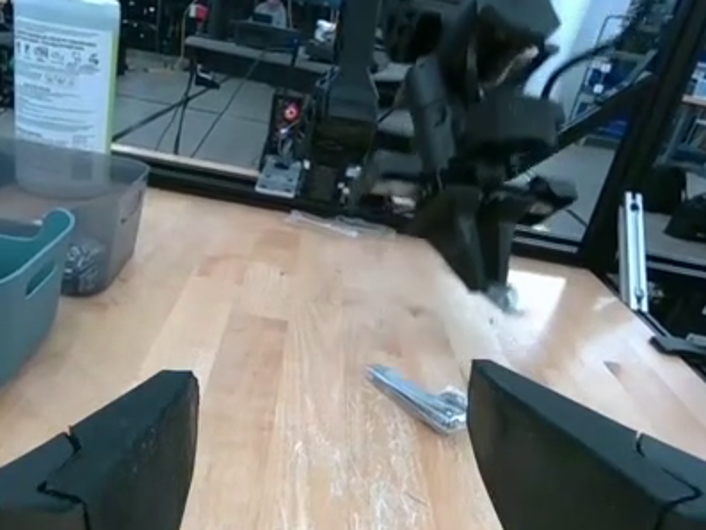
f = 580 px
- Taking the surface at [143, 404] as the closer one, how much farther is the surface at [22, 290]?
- 8.7 inches
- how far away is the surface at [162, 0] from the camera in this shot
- 160.9 inches
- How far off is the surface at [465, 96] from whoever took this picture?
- 18.0 inches
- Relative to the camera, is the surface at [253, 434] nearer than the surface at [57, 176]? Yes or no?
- Yes
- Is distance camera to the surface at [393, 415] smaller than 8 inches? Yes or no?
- No
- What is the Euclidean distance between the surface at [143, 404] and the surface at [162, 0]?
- 183.3 inches
